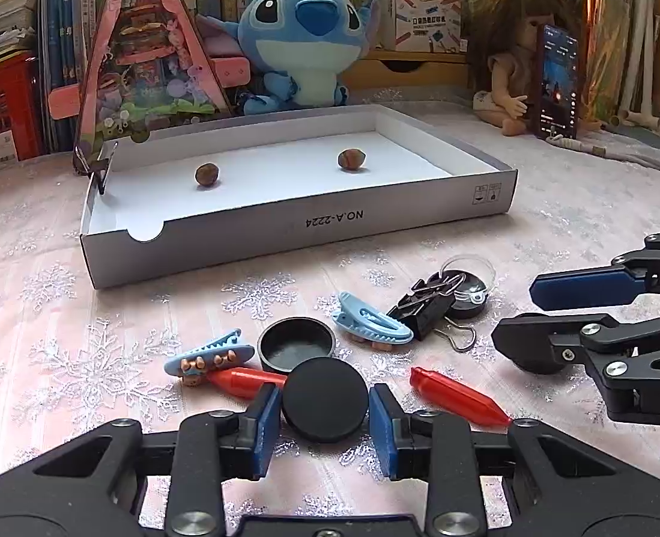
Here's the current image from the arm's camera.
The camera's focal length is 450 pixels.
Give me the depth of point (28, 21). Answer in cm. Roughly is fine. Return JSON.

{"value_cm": 38}

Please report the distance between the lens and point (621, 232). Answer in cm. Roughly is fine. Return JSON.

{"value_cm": 32}

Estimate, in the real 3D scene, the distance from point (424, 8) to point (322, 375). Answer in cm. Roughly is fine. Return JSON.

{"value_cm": 61}

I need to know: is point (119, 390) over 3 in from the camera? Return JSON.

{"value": true}

